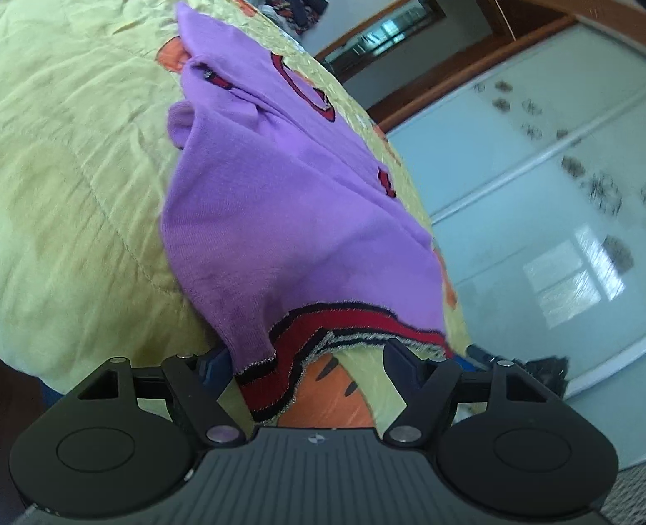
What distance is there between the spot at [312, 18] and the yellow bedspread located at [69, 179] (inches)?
It comes to 93.7 in.
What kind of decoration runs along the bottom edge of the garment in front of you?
It has a red band bordered by black stripes with thin, light-coloured edging.
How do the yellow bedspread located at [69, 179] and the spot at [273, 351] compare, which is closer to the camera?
Pretty sure it's the yellow bedspread located at [69, 179].
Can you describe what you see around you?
A purple garment with red and black trim is spread on a bed with a pale yellow-green cover that has orange patches. My black gripper is at the bottom of the view. To the right are large glossy, pale panels with dark floral designs, and there is a wooden frame above.
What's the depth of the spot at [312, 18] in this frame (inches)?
It's 68.5 in away.
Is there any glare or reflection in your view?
Yes, on the glossy panels at right
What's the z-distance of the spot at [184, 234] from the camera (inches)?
5.9 in.
